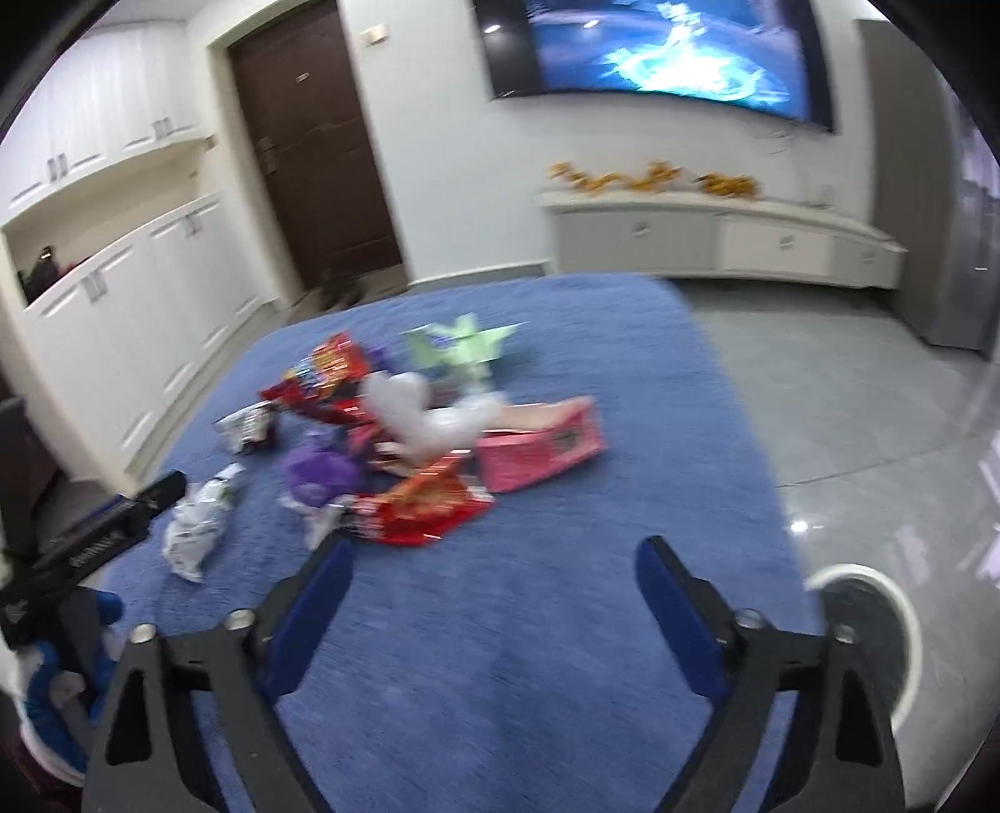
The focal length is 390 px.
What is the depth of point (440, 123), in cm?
108.9
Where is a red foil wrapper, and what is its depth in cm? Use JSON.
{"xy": [435, 501], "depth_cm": 21.1}
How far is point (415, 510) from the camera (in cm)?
20.6
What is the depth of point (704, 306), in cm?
126.6
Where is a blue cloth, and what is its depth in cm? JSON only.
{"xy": [498, 667], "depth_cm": 15.6}
